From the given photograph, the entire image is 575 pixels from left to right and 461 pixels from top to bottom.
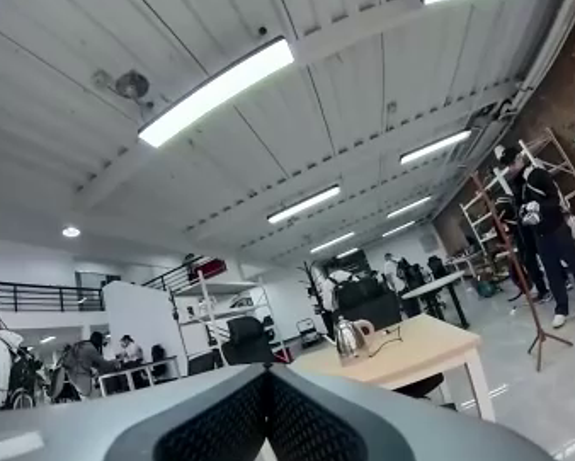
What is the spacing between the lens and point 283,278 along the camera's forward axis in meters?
4.456

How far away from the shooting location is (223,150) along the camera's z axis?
1897 mm

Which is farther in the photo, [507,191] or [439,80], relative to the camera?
[507,191]

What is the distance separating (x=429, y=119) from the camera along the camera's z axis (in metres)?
2.308

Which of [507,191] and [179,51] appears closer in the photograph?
[179,51]

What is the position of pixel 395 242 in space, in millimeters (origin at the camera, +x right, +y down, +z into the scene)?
(1897, 193, 4366)

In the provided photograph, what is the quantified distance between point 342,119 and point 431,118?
3.351ft

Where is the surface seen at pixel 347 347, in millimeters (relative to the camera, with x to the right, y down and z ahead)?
(211, 400, 823)

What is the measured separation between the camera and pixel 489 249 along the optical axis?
3.593 metres

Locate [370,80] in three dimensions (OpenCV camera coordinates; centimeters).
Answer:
(60.3, -109.0, 171.6)

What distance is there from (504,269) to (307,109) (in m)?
3.865

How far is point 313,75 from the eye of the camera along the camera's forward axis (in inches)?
60.36

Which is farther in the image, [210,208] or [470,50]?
[210,208]

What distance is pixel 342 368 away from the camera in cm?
79.1

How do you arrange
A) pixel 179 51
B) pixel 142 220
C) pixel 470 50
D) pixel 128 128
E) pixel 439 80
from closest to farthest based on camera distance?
pixel 179 51
pixel 128 128
pixel 470 50
pixel 439 80
pixel 142 220

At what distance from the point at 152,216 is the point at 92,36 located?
1.738 meters

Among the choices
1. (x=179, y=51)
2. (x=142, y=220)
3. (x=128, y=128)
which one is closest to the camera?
(x=179, y=51)

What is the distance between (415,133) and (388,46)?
1.084 m

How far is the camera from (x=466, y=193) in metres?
3.675

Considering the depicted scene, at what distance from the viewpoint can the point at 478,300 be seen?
3.012 metres

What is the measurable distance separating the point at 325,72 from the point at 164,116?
1.048 m

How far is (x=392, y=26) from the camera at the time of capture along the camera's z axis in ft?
3.766

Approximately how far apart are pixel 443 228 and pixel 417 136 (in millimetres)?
2372
